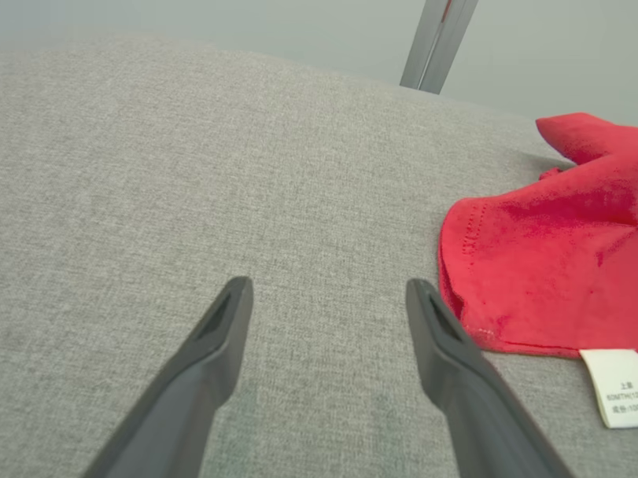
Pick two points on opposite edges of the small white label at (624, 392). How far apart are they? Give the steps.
Real span ≈ 3.1 cm
Edges: (611, 349), (636, 427)
Span in pixels = sqrt((636 - 611)^2 + (427 - 349)^2) = 82 px
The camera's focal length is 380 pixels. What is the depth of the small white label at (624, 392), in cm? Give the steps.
Depth = focal length * real span / span in pixels = 380 * 3.1 / 82 = 14.4 cm
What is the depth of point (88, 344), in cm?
13.3
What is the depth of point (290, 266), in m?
0.170
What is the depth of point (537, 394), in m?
0.150
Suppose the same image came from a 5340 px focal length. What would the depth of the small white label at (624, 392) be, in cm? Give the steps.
Depth = focal length * real span / span in pixels = 5340 * 3.1 / 82 = 201.9 cm
